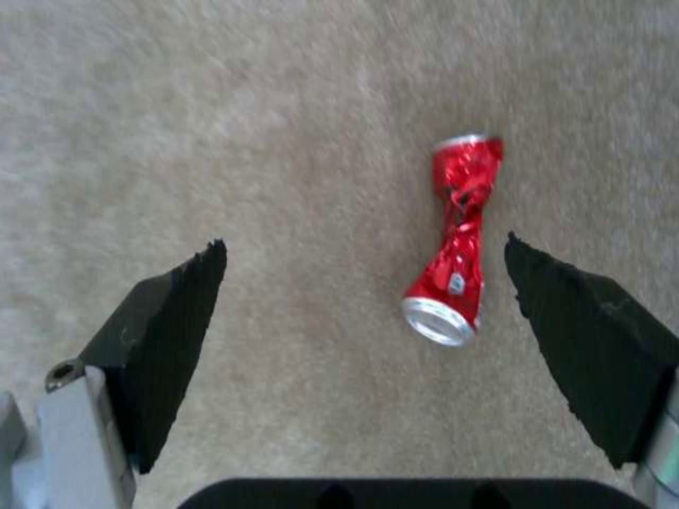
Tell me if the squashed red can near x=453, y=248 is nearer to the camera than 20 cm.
no

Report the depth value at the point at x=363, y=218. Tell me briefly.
The depth is 28.7 cm.

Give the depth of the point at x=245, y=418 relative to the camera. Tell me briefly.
It's roughly 28.5 cm from the lens.

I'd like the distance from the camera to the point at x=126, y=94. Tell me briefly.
The camera is 30.0 cm from the point at x=126, y=94.

